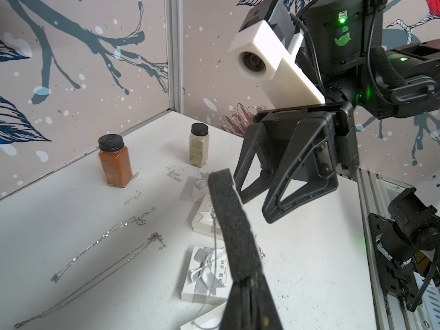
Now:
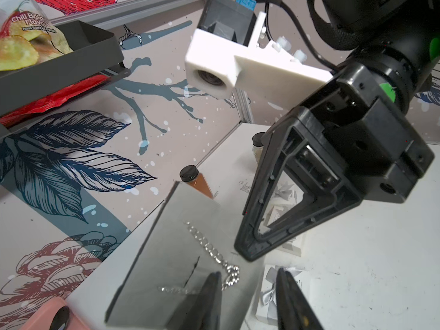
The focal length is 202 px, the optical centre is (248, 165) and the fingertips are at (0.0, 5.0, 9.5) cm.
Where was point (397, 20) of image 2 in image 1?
[342, 75]
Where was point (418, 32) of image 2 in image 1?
[352, 87]
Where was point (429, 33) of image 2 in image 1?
[356, 89]
